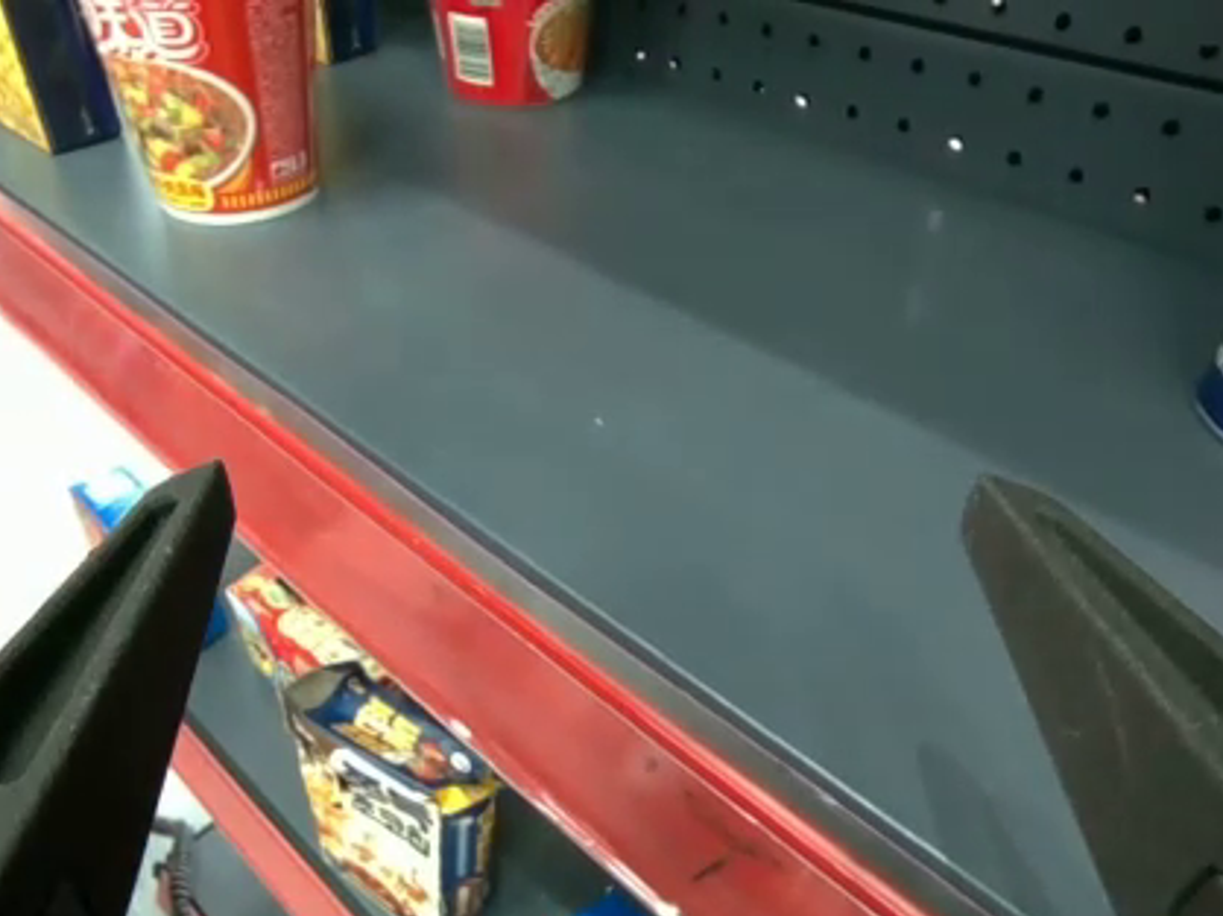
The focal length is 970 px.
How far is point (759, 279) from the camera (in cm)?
35.8
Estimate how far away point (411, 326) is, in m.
0.337
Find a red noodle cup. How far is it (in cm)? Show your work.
Pixel: (206, 59)
Edge pixels: (121, 113), (308, 103)
Size in pixels = √((308 - 121)² + (113 - 103)²) = 187 px
Actual size ≈ 6.9 cm
Distance from the camera = focal length × actual size / size in pixels = 970 × 6.9 / 187 = 35.8 cm
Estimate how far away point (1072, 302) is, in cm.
35.3
